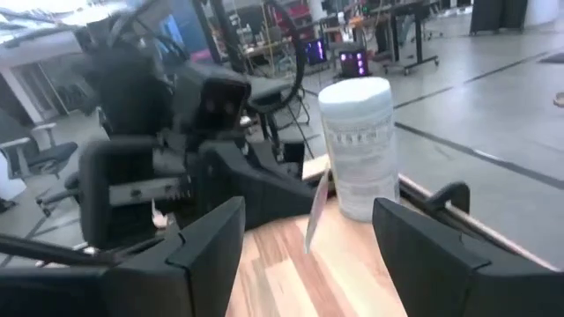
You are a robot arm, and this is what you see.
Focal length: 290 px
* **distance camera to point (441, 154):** 2.16 m
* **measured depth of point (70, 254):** 0.46 m
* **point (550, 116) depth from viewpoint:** 2.21 m
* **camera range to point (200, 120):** 0.21 m
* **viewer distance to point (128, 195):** 0.17 m
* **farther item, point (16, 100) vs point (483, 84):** point (16, 100)
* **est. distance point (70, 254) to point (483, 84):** 3.81 m
